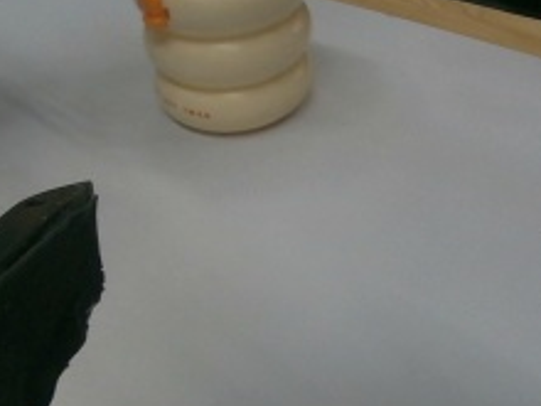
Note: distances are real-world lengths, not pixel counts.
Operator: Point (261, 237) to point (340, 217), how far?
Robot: 4.2cm
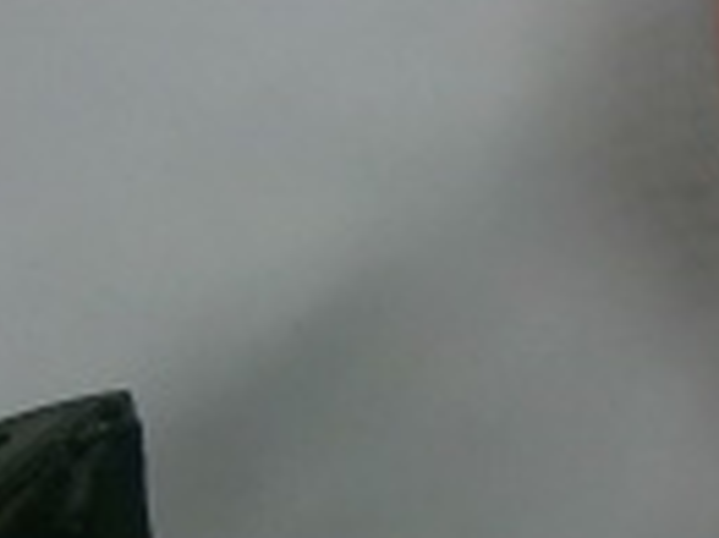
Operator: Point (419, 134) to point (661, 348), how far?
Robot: 4.6cm
